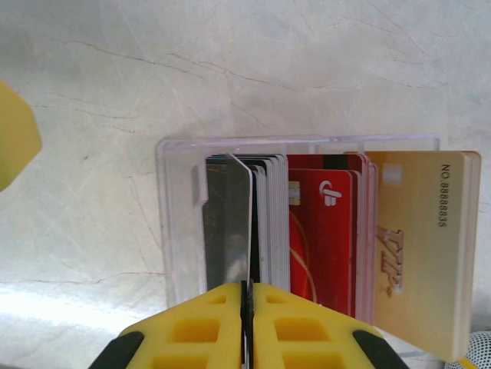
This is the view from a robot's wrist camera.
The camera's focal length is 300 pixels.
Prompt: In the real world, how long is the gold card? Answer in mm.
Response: 79

